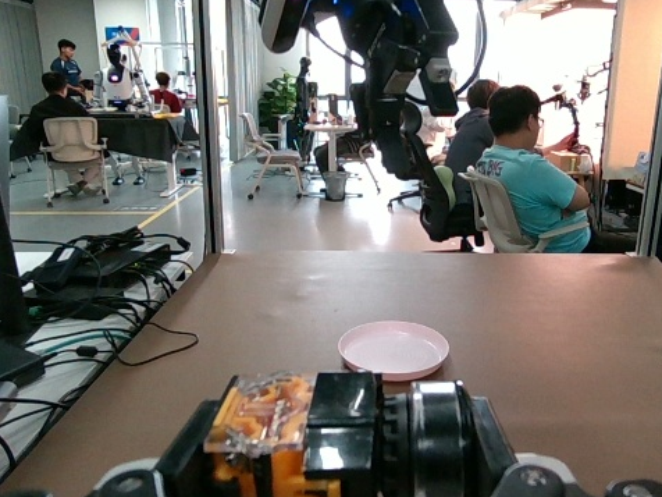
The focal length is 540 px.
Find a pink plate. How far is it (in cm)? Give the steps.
Position in the image: (394, 350)
Endpoints: (338, 351), (448, 351)
Size in the image = 448 − 338 = 110 px
Actual size ≈ 18.5 cm
Distance from the camera = focal length × actual size ÷ size in the image = 540 × 18.5 ÷ 110 = 90.8 cm
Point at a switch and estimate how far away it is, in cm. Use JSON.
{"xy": [301, 442], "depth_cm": 12.7}
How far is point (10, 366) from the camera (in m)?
0.81
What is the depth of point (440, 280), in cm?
130.6
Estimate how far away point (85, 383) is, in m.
0.81
